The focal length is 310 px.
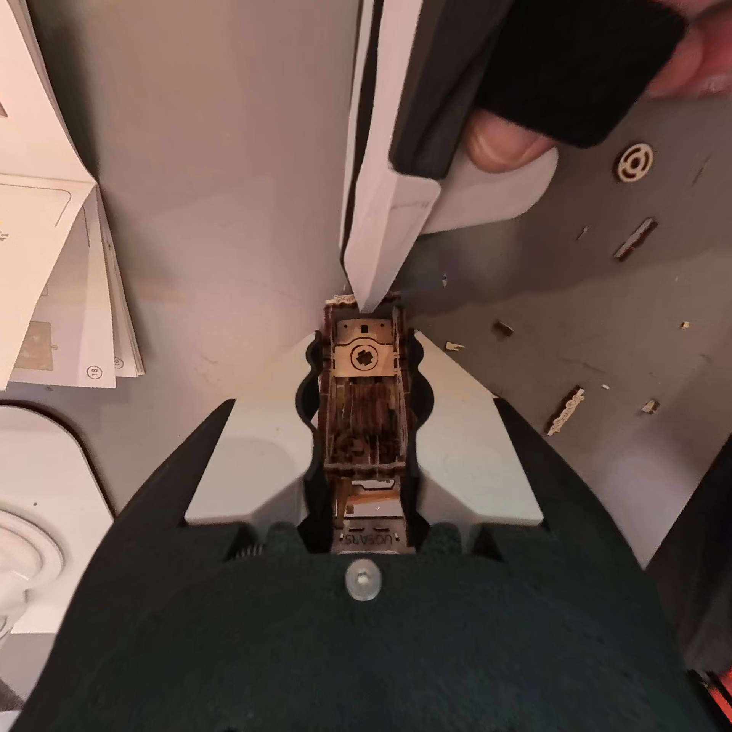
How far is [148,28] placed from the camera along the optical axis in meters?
0.11

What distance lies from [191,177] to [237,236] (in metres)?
0.03

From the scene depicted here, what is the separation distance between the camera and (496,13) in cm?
4.8

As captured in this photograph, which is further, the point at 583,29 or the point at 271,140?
the point at 271,140

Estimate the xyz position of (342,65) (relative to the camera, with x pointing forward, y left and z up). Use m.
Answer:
(0.112, 0.008, 0.110)

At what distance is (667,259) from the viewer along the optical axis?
0.466 feet

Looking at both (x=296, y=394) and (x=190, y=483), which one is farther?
(x=296, y=394)

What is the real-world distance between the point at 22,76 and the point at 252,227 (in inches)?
3.14

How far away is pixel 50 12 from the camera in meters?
0.10

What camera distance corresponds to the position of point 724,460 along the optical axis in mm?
193

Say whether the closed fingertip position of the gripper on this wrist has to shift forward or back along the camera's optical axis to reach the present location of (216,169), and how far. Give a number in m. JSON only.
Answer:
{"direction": "back", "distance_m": 0.027}

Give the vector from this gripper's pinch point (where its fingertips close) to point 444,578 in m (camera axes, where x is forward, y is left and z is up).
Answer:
(-0.102, -0.012, -0.050)

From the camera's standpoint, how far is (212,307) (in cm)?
14.9

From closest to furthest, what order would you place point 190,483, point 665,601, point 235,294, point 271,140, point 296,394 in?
point 190,483, point 296,394, point 271,140, point 235,294, point 665,601

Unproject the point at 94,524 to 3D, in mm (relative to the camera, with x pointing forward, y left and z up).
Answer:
(206, 182, -106)

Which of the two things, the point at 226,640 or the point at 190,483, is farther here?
the point at 190,483

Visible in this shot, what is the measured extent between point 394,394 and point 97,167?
0.15m

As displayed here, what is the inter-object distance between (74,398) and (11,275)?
0.09 m

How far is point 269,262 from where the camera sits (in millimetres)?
141

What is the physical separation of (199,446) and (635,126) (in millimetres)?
192

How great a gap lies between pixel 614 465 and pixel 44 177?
1.070 ft

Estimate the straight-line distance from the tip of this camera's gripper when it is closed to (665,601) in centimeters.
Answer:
34.7

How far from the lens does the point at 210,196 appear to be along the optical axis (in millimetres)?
129

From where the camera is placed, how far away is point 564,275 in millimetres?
145

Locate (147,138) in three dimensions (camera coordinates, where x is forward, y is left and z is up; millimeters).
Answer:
(120, 86, 89)

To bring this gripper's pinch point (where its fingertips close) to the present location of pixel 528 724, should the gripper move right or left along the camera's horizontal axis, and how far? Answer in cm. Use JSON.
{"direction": "right", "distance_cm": 1.9}

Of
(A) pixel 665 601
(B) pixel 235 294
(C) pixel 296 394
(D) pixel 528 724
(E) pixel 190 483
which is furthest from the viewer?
(A) pixel 665 601
